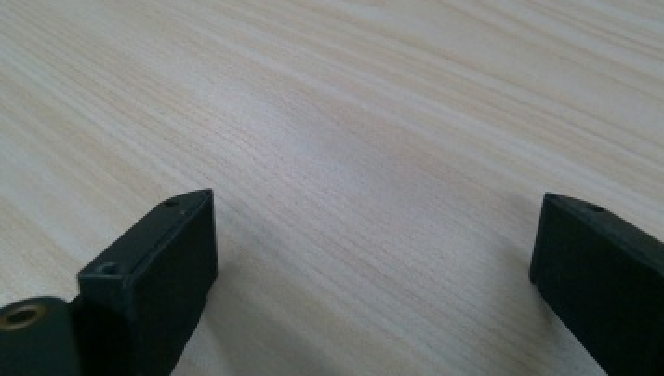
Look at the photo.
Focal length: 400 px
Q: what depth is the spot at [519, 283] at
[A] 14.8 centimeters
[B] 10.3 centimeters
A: B
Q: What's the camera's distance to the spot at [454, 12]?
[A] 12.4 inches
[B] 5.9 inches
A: B
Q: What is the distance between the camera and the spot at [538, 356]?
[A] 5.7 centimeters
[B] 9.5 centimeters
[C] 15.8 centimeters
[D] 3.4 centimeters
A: B
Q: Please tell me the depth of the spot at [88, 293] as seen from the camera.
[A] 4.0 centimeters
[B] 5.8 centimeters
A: B
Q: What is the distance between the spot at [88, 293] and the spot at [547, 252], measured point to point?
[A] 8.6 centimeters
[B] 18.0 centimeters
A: A
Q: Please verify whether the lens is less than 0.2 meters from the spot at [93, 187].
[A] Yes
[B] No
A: A
